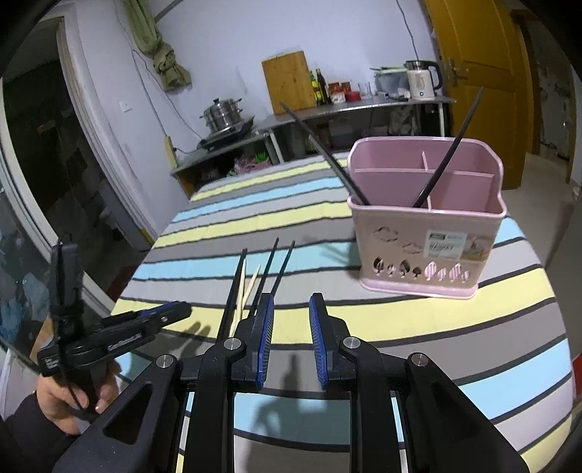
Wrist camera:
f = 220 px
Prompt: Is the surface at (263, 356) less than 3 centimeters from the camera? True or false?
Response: False.

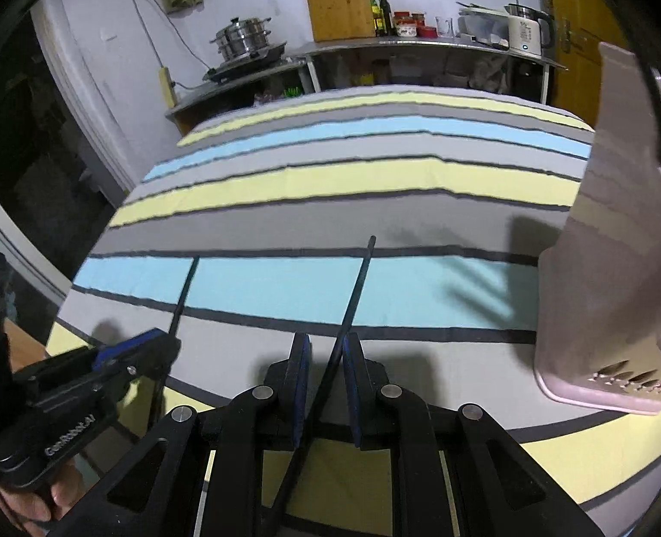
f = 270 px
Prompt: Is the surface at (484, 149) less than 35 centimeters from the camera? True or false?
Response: True.

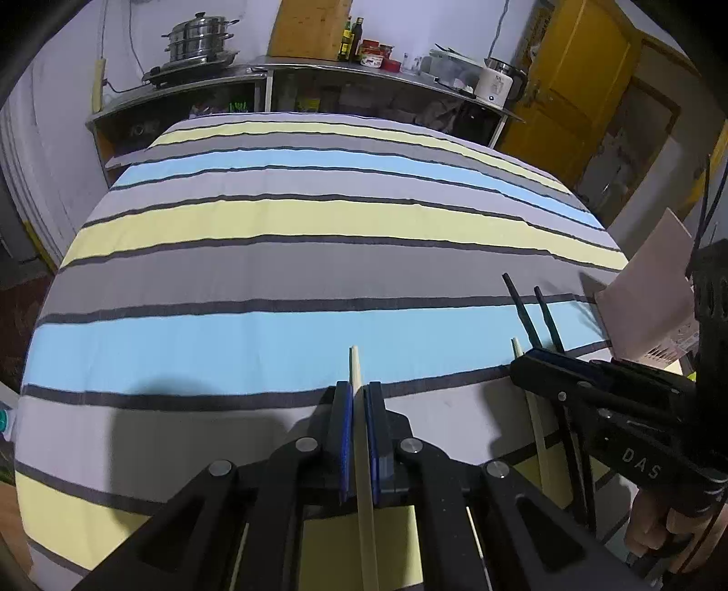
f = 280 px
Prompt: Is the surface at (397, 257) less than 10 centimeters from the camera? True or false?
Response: False.

